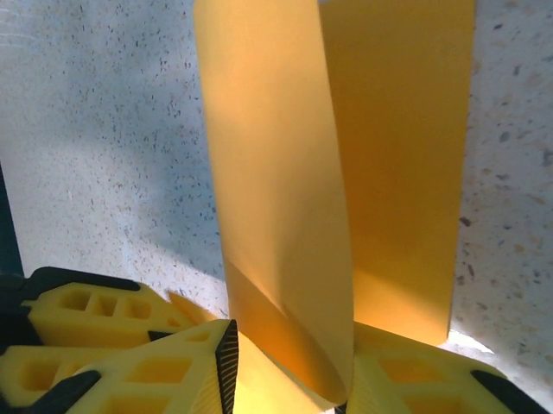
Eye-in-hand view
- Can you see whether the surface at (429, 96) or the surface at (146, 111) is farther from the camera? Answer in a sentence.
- The surface at (146, 111) is more distant.
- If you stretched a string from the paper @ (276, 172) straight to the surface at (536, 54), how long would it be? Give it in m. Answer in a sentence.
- It's about 0.065 m.
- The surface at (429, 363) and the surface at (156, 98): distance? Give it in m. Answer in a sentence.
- They're about 0.175 m apart.
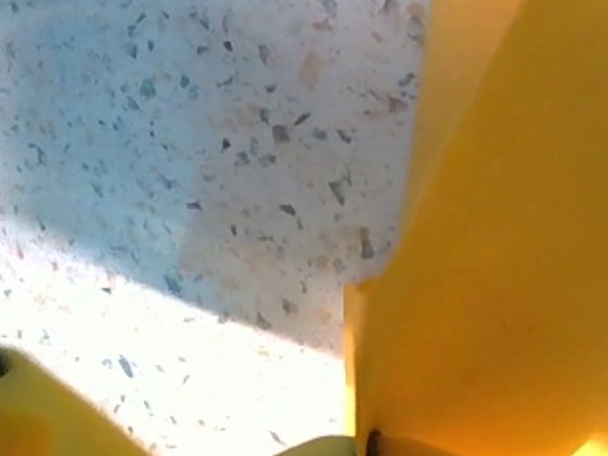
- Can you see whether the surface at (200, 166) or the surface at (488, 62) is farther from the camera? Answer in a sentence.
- The surface at (200, 166) is more distant.
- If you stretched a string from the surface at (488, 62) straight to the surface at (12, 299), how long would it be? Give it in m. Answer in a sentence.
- It's about 0.130 m.
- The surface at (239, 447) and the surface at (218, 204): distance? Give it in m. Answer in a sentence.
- They're about 0.046 m apart.
